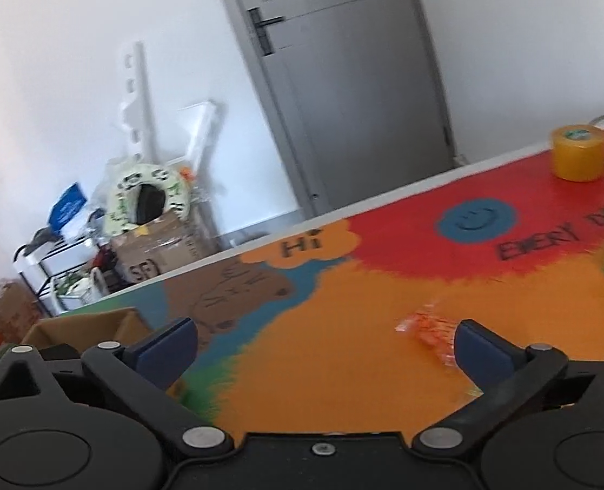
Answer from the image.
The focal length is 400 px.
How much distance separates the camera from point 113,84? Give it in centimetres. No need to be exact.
About 167 centimetres.

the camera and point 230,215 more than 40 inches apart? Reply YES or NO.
YES

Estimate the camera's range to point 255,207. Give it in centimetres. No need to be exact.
Roughly 206 centimetres.

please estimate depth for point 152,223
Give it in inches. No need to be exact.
That's 66 inches.

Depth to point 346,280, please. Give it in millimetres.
Maybe 430 millimetres.

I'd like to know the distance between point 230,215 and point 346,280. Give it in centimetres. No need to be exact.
Somewhere around 170 centimetres.

